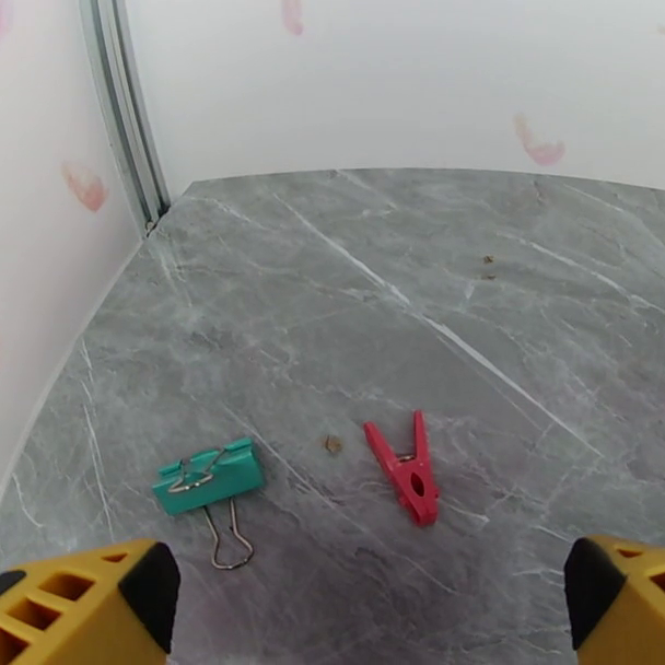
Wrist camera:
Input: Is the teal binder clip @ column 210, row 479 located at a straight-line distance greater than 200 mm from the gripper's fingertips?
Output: No
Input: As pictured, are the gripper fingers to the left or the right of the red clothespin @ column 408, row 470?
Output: left
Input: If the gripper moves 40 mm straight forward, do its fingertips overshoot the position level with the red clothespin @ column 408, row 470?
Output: No
